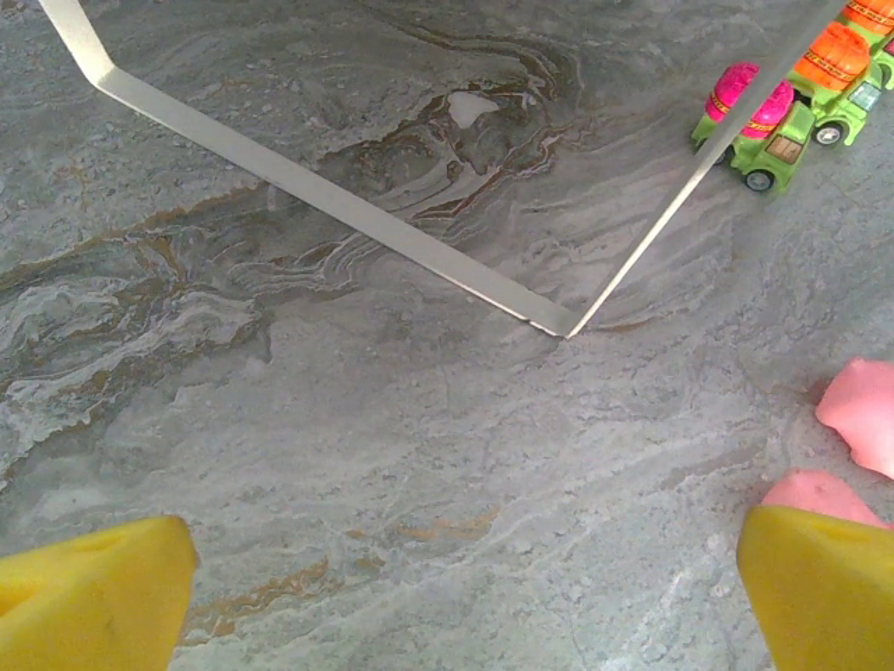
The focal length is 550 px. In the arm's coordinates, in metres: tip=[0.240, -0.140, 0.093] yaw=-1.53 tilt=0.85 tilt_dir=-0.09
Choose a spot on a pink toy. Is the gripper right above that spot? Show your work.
Pink toy: pixel (855, 406)
Spot straight below the gripper: (424, 552)
Error right in the image ≈ 0.147 m
Error up in the image ≈ 0.046 m
Image right, in the arm's axes = (cos(yaw), sin(yaw)) = (cos(-1.53), sin(-1.53)) = (0.041, -0.999)
Image up, in the arm's axes = (-sin(yaw), cos(yaw)) = (0.999, 0.041)
Move = error right × image right + error up × image up = 0.147 × (0.041, -0.999) + 0.046 × (0.999, 0.041) = (0.052, -0.145) m
New position = tip + move = (0.240, -0.140) + (0.052, -0.145) = (0.292, -0.285) m
Distance to move = √(0.052² + (-0.145)²) = 0.154 m
Lined up (within 0.02 m)? 0.154 ≥ 0.02, so no
